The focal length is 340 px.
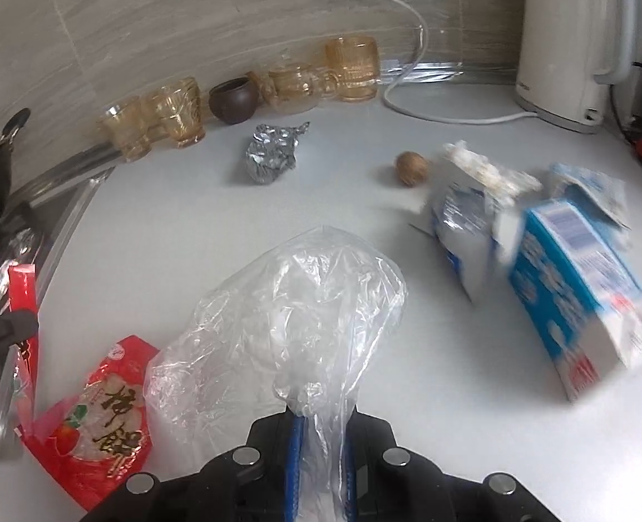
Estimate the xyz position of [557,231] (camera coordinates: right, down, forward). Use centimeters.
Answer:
(13.1, -2.1, 15.8)

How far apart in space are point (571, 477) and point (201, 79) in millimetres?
616

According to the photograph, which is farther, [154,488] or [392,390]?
[392,390]

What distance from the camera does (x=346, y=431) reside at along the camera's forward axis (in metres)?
0.085

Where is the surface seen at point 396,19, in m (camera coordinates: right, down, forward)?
(0.112, -0.372, 0.419)

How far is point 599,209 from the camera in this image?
218 millimetres

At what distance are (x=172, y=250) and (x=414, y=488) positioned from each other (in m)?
0.291

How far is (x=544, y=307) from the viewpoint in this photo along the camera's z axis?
0.173 metres

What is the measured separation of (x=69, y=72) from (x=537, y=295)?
670 millimetres

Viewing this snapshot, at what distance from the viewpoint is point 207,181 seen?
368 mm

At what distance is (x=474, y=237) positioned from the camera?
190 mm

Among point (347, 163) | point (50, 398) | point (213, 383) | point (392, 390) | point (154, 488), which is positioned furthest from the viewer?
point (347, 163)

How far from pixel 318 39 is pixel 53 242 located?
46.8 cm

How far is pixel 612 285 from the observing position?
12.8 centimetres

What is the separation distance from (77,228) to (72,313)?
16.6 centimetres

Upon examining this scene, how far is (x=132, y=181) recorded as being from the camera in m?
0.419

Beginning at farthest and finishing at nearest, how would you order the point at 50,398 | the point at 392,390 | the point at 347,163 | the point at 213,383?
the point at 347,163
the point at 50,398
the point at 392,390
the point at 213,383

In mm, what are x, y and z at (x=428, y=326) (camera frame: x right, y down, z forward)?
(67, 40, 205)

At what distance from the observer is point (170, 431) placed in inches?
4.14

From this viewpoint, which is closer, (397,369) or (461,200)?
(397,369)

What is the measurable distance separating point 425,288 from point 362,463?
16.8cm

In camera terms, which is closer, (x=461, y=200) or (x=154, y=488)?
(x=154, y=488)

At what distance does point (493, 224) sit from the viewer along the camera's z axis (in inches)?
7.75
